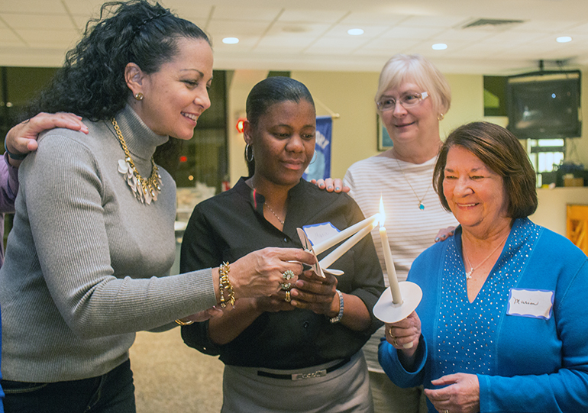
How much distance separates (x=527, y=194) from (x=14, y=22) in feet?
20.9

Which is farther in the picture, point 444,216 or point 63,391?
point 444,216

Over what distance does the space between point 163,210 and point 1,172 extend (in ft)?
1.67

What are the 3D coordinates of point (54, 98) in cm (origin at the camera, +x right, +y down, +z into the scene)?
(-69, -31, 137)

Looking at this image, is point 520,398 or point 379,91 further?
point 379,91

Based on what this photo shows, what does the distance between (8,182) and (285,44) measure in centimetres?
634

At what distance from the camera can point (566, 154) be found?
9.50 metres

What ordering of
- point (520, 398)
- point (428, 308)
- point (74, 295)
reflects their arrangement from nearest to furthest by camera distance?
point (74, 295)
point (520, 398)
point (428, 308)

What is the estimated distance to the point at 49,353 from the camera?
1230 mm

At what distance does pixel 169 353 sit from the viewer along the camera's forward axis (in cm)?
494

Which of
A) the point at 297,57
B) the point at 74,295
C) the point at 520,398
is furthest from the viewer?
the point at 297,57

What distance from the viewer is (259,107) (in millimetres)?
1477

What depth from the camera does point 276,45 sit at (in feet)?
24.0

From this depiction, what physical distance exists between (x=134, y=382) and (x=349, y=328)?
11.2 ft

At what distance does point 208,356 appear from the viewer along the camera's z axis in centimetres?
480

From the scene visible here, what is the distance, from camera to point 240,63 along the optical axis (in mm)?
7867

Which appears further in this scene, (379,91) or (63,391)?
(379,91)

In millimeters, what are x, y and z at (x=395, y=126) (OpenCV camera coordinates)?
(428, -337, 2006)

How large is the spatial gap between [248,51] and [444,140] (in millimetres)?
6550

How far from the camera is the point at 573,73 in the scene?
8.60 m

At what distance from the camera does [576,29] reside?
6.76 m

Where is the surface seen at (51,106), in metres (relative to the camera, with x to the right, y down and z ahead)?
(-0.69, -0.29, 1.36)

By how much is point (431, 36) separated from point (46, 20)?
5.09 m
